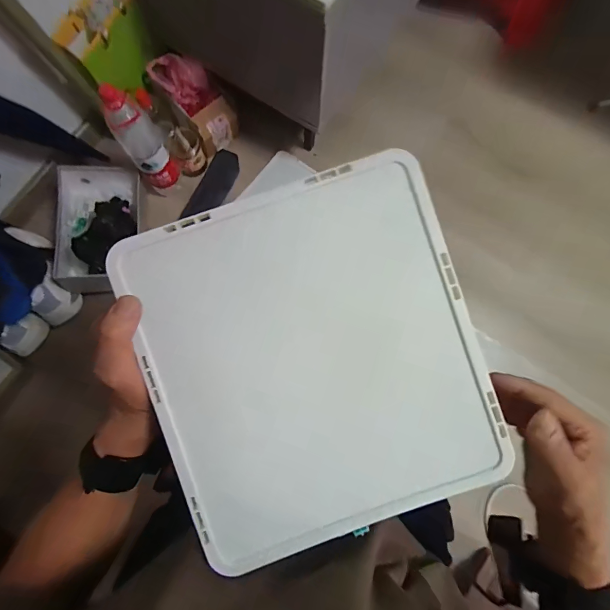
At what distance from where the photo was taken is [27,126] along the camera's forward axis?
797 millimetres

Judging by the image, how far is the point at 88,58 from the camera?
2.368ft

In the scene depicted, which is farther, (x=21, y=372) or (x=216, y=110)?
(x=216, y=110)

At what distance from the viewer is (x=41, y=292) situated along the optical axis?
0.747 metres

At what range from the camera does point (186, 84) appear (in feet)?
2.743

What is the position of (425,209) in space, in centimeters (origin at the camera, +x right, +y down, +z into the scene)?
(8.9, -7.1, 25.6)

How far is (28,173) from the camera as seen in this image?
2.743ft

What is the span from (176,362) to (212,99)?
2.700ft

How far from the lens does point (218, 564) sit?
25.3 centimetres

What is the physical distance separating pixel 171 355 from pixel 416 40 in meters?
1.037

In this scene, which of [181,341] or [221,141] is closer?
[181,341]

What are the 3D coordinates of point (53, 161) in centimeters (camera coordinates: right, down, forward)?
(-62.9, -35.9, 86.9)

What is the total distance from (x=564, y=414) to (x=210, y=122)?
3.055 feet

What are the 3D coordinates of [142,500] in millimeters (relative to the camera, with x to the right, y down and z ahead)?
(-164, 197, 350)

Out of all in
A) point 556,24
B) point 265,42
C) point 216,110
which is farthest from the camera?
point 556,24

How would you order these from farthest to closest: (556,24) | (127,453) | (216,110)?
(556,24) → (216,110) → (127,453)

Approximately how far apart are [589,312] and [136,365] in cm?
171.5

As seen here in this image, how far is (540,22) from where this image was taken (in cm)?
101.2

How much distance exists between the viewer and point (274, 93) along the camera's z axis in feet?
2.793

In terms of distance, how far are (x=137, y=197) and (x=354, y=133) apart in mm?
604

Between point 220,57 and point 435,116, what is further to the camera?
point 435,116

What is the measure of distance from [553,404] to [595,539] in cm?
10.3

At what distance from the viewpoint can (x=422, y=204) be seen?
256 mm
